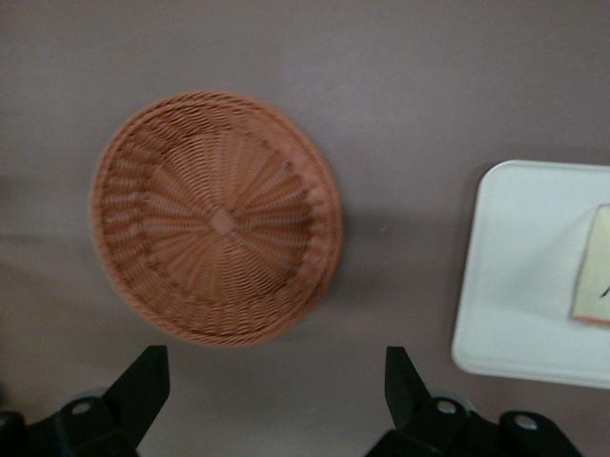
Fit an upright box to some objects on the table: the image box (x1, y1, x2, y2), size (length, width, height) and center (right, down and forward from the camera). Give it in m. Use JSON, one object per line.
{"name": "round wicker basket", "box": [91, 91, 342, 347], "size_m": [0.282, 0.282, 0.057], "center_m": [-0.103, -0.008, 0.443]}

